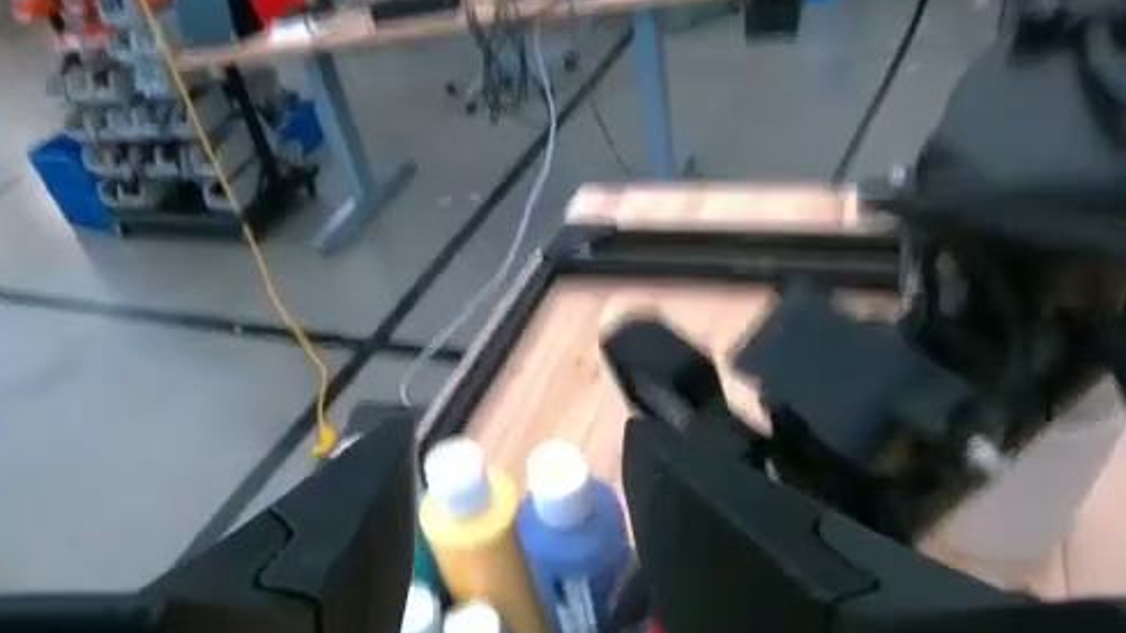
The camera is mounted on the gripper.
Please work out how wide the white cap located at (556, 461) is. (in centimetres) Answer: 2.6 cm
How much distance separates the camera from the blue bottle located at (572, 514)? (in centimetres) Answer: 32.4 cm
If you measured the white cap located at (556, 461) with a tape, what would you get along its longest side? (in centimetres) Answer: 3.8 cm
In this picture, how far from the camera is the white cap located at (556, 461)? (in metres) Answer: 0.327 m
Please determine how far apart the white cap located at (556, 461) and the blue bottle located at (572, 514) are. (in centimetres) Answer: 2.4 cm
